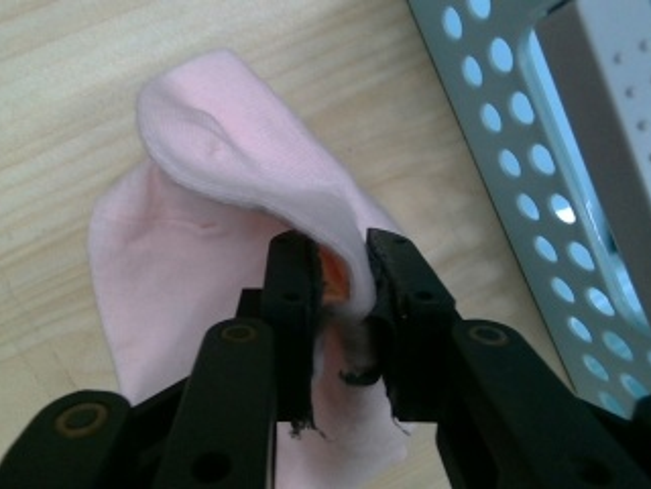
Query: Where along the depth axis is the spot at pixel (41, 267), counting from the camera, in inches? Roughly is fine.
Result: It's about 5 in away.
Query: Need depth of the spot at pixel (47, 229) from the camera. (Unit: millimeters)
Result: Looks like 137 mm.
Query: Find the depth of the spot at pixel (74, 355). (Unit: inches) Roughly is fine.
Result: Approximately 6 in.
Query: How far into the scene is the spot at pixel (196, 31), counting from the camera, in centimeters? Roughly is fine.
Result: Depth: 14 cm.
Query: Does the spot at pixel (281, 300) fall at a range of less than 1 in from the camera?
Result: No
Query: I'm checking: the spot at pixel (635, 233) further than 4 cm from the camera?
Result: Yes
